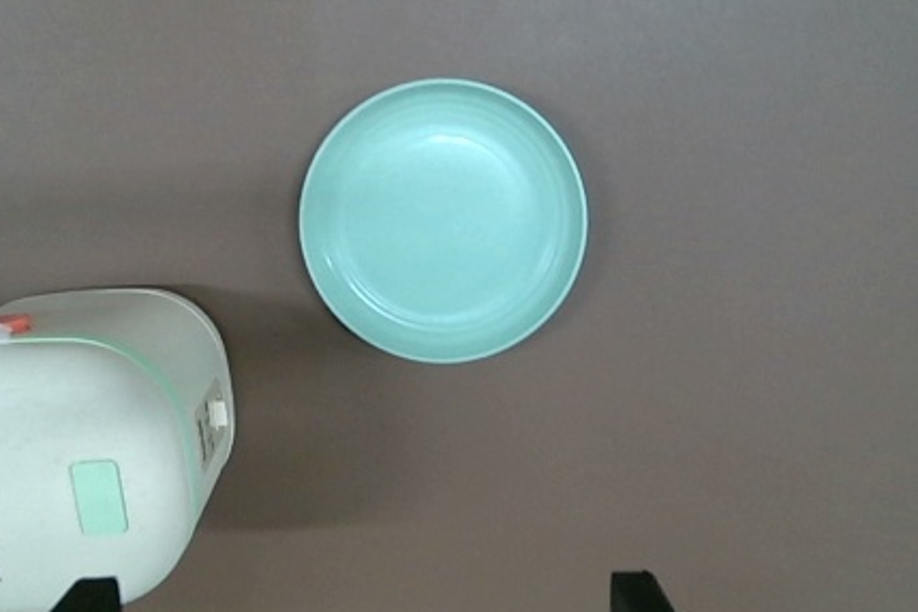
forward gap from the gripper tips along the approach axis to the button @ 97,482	28.3 cm
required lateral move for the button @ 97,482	Left
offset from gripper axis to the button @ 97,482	17.1 cm to the left, then 9.3 cm down
